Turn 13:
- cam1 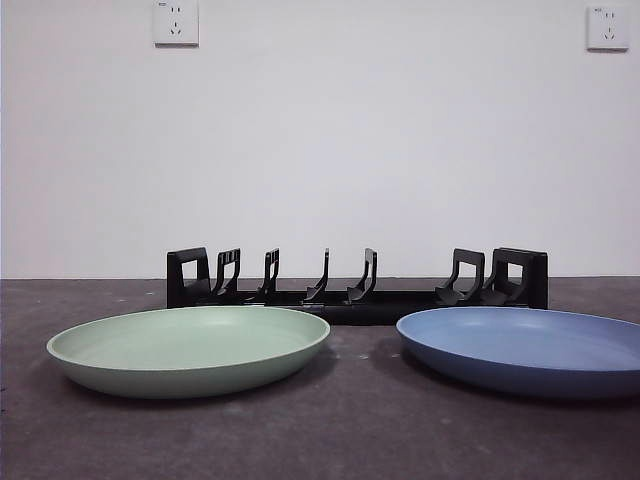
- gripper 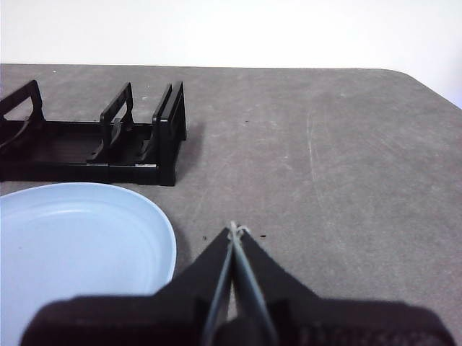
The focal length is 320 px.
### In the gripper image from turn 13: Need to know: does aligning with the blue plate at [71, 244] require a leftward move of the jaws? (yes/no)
yes

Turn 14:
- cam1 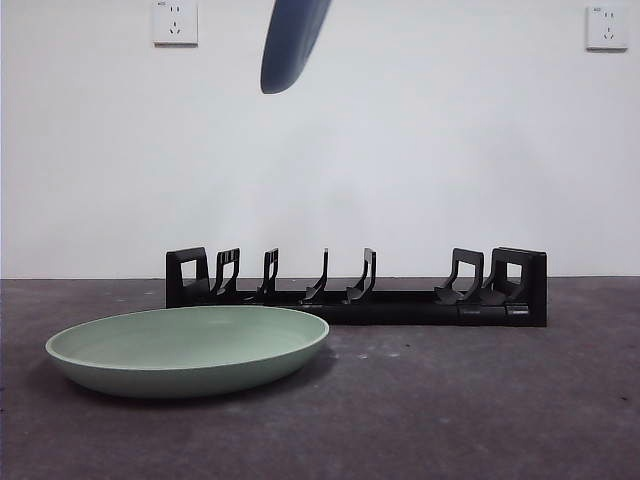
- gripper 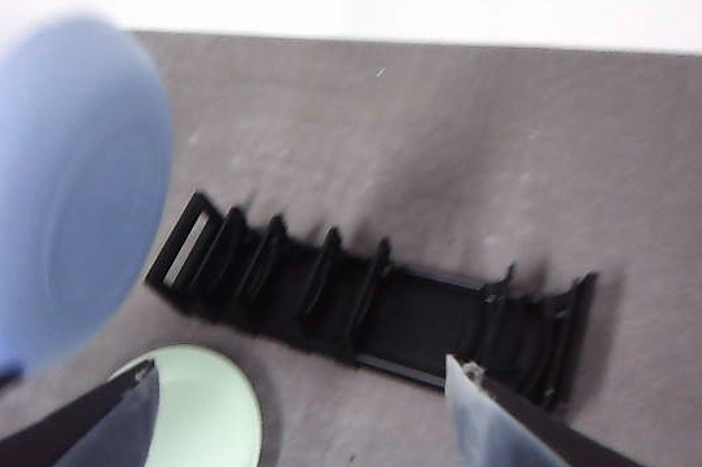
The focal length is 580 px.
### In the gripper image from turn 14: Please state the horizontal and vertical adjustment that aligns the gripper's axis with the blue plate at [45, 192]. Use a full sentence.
Lining the jaws up with the blue plate at [45, 192] requires a translation of 0.125 metres left and 0.004 metres up.

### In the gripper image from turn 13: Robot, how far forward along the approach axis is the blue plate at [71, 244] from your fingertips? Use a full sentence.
For the fingertips to be even with the blue plate at [71, 244], the arm must advance 0.122 metres.

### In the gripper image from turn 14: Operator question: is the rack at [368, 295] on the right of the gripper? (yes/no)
yes

